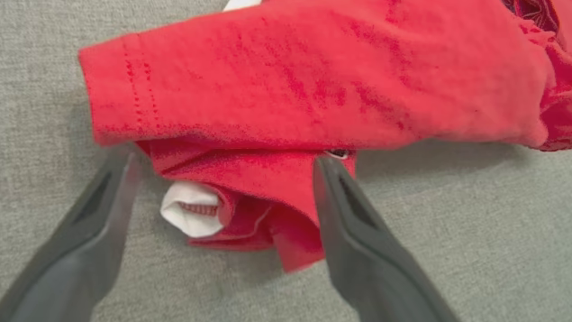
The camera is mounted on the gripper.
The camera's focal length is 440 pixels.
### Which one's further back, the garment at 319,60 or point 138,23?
point 138,23

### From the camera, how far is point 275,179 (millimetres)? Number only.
141

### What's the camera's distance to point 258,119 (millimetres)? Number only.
138

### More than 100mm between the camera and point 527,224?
Yes

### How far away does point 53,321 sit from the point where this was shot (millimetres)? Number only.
62

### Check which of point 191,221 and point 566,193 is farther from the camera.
point 566,193

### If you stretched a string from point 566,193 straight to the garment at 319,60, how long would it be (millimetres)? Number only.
239

